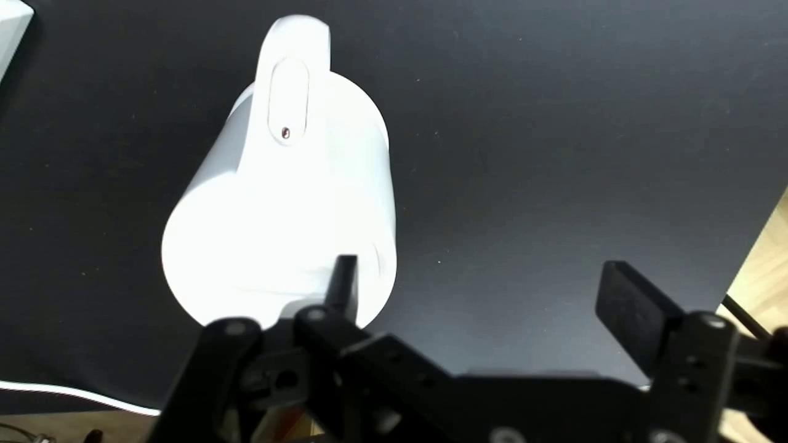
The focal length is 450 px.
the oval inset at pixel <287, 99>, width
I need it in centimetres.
about 1.7 centimetres
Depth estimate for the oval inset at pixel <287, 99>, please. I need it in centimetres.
about 20.3 centimetres
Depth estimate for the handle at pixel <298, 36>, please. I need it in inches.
about 8.4 inches
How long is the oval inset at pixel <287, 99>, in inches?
about 1.5 inches
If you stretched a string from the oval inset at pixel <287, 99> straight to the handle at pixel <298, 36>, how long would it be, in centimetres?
about 3.5 centimetres
